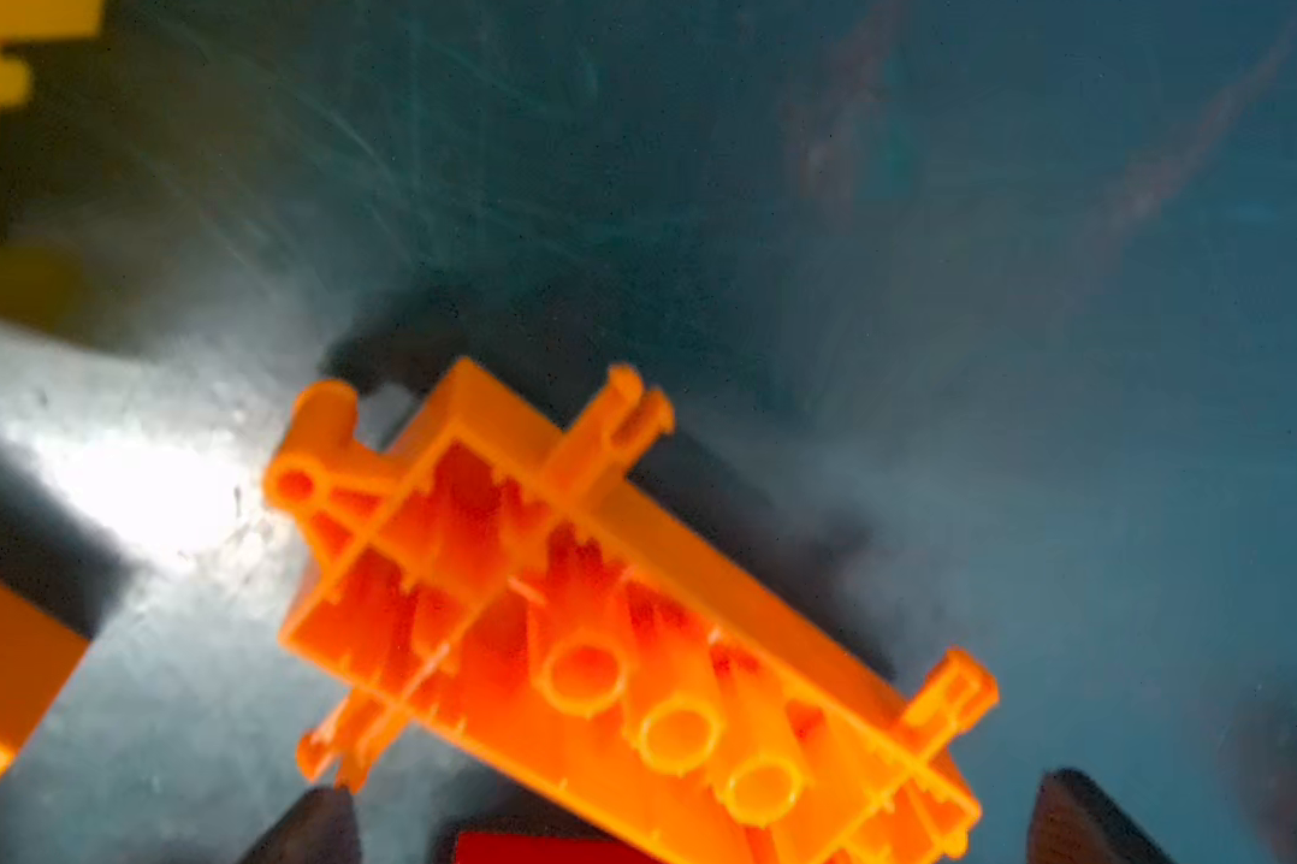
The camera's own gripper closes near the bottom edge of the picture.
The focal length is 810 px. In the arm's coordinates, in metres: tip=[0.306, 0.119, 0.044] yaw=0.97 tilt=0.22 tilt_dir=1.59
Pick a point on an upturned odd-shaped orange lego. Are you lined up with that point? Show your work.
Upturned odd-shaped orange lego: at (620, 662)
Going straight down, the gripper lands at: (639, 761)
Offset right in the image ≈ -0.002 m
Offset up in the image ≈ 0.016 m
Image right, in the arm's axes = (cos(yaw), sin(yaw)) = (cos(0.97), sin(0.97)) = (0.565, 0.825)
Image up, in the arm's axes = (-sin(yaw), cos(yaw)) = (-0.825, 0.565)
Move = offset right × image right + offset up × image up = -0.002 × (0.565, 0.825) + 0.016 × (-0.825, 0.565) = (-0.014, 0.007) m
New position = tip + move = (0.306, 0.119) + (-0.014, 0.007) = (0.292, 0.126) m
Length of the move = √((-0.014)² + 0.007²) = 0.016 m
Lined up (within 0.02 m)? 0.016 < 0.02, so yes
